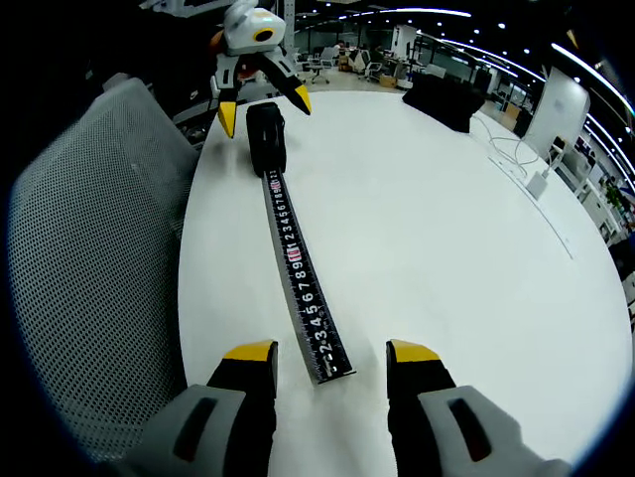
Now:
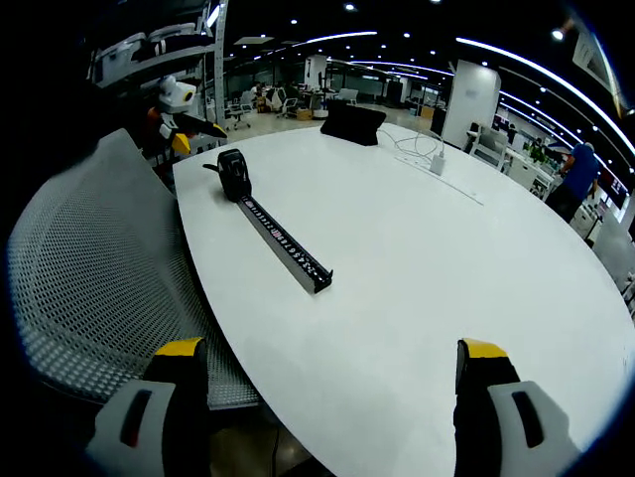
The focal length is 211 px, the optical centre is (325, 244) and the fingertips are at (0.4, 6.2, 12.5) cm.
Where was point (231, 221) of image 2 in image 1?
[249, 202]
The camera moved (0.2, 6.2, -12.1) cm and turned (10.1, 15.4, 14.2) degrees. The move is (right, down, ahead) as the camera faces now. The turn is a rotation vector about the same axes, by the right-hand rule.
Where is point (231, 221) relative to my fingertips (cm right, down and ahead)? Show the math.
Same point in image 1: (249, 202)
Lens distortion: small
Corrected for the turn = (249, 202) rotated by (-10.1, -15.4, -14.2) degrees = (173, 266)
Parallax in x = 173 - 231 = -58 px
Pixels from centre = 173 - 325 = -152 px
Depth = (focal length × move right - pixels from centre × move ahead) / parallax = (211 × 0.2 - (-152) × (-12.1)) / (-58) = (42.2 - 1839.2) / (-58) = -1797 / (-58) = 31.0 cm
Right of the camera ≈ -14.8 cm
Down from the camera ≈ -3.7 cm
From the fingertips = (right, down, depth) - fingertips = (-14.8, -3.7, 31.0) - (0.4, 6.2, 12.5) = (-15.2, -9.9, 18.5) cm
Between the fingers? no
